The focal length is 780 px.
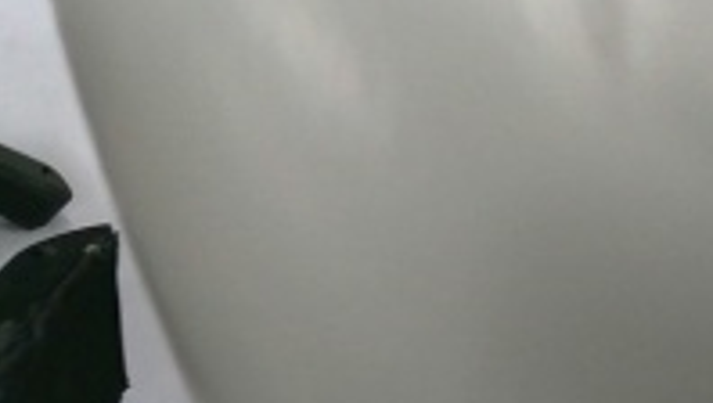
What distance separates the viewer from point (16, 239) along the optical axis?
260mm

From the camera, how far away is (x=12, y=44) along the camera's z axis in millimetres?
320

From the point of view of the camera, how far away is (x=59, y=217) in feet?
0.878

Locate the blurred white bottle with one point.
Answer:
[505,210]

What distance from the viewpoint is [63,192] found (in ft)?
0.817

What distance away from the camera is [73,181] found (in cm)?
27.7

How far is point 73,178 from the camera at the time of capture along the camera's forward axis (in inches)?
10.95
